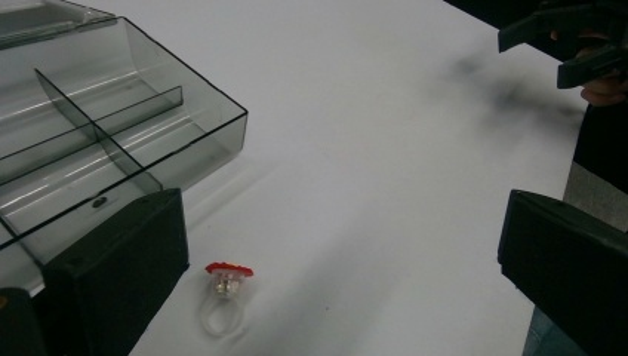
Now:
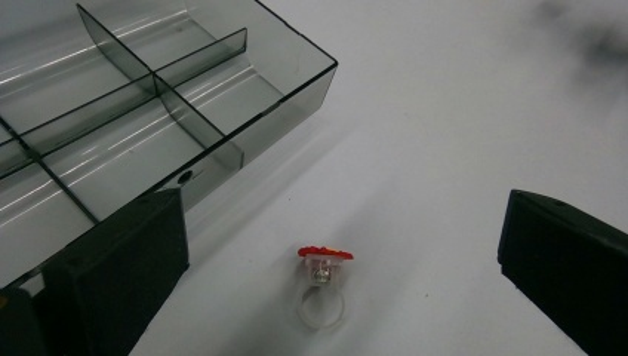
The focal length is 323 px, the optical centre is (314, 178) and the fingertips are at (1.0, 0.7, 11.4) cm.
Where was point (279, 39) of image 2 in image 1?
[205, 94]
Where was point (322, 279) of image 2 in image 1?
[221, 291]
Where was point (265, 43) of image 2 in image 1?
[196, 98]
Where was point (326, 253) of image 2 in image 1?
[227, 268]
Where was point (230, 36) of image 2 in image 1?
[167, 92]
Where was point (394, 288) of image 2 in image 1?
[297, 302]
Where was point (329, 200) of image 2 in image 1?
[245, 227]
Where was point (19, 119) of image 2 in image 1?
out of view
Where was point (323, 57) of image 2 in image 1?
[236, 107]
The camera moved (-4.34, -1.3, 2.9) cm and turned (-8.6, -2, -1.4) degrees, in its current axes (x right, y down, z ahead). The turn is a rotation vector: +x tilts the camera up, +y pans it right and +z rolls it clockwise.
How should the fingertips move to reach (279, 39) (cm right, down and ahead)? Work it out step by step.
In image 1: (205, 94)
Lens distortion: small
Corrected for the turn = (205, 94) rotated by (8.6, 2, 1.4) degrees = (215, 38)
Disparity in x = 215 − 279 = -64 px
Pixels from centre = 215 − 314 = -99 px
Depth = (focal length × move right − pixels from centre × move ahead) / disparity = (323 × (-4.34) − (-99) × 2.9) / (-64) = (-1401.82 − (-287.1)) / (-64) = -1114.72 / (-64) = 17.4 cm
Right of the camera = (x − centre x) × depth / focal length = (279 − 314) × 17.4 / 323 = -1.9 cm
Down from the camera = (y − centre y) × depth / focal length = (39 − 178) × 17.4 / 323 = -7.5 cm
From the fingertips = (right, down, depth) − fingertips = (-1.9, -7.5, 17.4) − (1.0, 0.7, 11.4) = (-2.9, -8.2, 6.0) cm
Would the fingertips close on that exact spot? no
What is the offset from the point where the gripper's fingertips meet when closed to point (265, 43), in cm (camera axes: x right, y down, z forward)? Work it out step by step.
In image 1: (196, 98)
Lens distortion: small
Corrected for the turn = (196, 98) rotated by (8.6, 2, 1.4) degrees = (206, 43)
Disparity in x = 206 − 265 = -59 px
Pixels from centre = 206 − 314 = -108 px
Depth = (focal length × move right − pixels from centre × move ahead) / disparity = (323 × (-4.34) − (-108) × 2.9) / (-59) = (-1401.82 − (-313.2)) / (-59) = -1088.62 / (-59) = 18.5 cm
Right of the camera = (x − centre x) × depth / focal length = (265 − 314) × 18.5 / 323 = -2.8 cm
Down from the camera = (y − centre y) × depth / focal length = (43 − 178) × 18.5 / 323 = -7.7 cm
From the fingertips = (right, down, depth) − fingertips = (-2.8, -7.7, 18.5) − (1.0, 0.7, 11.4) = (-3.8, -8.4, 7.1) cm
Would the fingertips close on that exact spot? no
